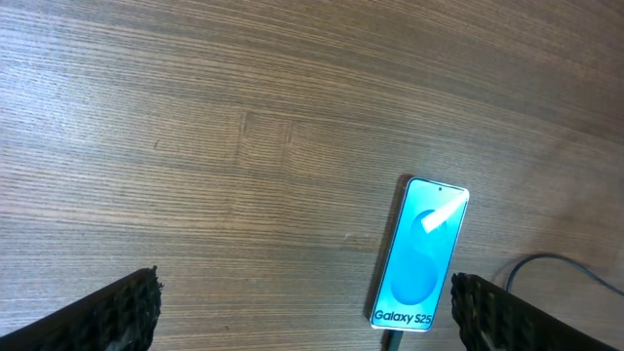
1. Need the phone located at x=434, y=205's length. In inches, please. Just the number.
5.8
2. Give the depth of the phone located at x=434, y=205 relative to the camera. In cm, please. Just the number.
29.5
